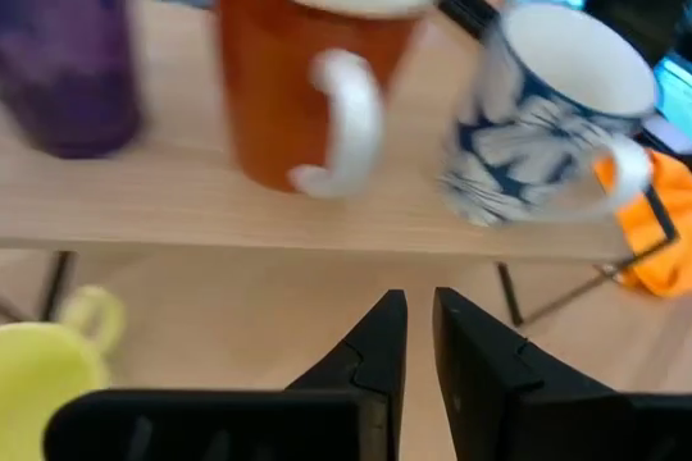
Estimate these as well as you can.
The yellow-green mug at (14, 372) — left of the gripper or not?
yes
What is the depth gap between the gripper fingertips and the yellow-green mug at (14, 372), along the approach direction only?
approx. 8.9 centimetres
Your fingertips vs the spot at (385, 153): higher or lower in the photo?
lower
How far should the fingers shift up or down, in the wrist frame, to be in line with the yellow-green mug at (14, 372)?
9.2 centimetres down
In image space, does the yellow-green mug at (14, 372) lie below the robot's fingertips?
yes
